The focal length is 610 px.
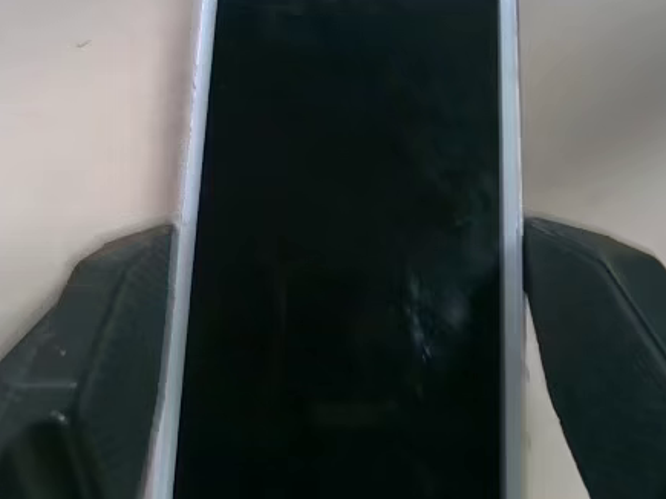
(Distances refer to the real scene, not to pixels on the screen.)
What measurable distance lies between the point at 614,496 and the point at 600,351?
1.6cm

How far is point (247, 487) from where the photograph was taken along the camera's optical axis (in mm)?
91

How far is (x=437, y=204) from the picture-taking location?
9.7cm

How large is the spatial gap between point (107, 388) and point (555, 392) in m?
0.060

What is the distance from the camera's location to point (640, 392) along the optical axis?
0.068 metres

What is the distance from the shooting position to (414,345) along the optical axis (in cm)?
9.4

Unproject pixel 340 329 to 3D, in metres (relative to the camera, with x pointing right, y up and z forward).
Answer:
(0.001, -0.012, 0.094)

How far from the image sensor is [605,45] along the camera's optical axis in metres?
0.120

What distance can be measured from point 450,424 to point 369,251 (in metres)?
0.029

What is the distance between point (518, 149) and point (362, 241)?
3.0 centimetres

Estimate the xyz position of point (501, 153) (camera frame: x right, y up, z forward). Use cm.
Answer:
(2.7, 1.6, 10.0)

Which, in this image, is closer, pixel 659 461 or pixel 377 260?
pixel 659 461

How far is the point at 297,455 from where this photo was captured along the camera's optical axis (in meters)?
0.091

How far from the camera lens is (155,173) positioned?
114mm

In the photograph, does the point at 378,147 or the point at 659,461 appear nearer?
the point at 659,461

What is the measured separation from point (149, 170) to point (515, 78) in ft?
0.225

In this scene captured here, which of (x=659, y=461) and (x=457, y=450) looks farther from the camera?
(x=457, y=450)

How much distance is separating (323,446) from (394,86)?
59 millimetres

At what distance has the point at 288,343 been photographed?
0.094 meters

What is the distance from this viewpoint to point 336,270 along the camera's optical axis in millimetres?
95

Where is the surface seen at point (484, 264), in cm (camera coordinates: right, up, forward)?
(2.3, -0.2, 9.6)
